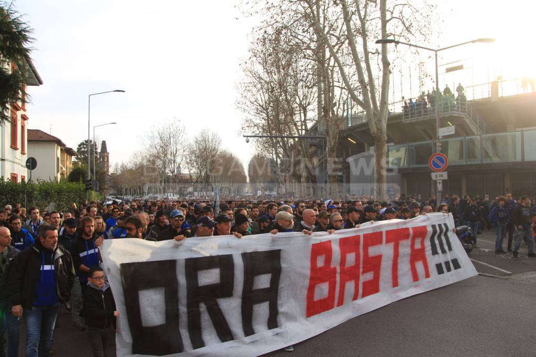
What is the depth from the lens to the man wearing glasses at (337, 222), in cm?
714.8
